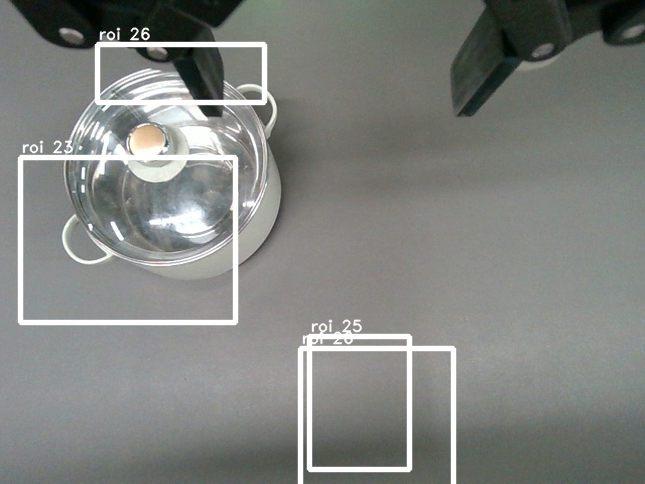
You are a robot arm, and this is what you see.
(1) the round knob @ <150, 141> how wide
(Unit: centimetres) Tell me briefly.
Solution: Around 4.0 centimetres across.
